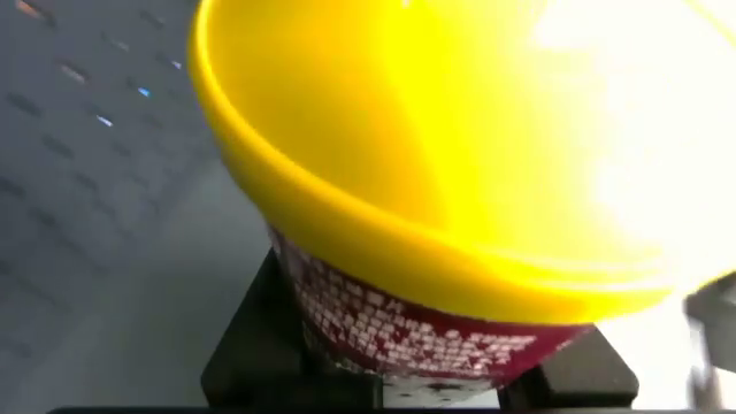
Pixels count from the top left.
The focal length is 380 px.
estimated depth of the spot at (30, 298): 19.0 centimetres.
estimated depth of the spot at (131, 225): 23.8 centimetres.
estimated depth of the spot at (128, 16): 19.1 centimetres.
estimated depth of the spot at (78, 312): 20.7 centimetres.
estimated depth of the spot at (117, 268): 22.3 centimetres.
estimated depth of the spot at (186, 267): 23.0 centimetres.
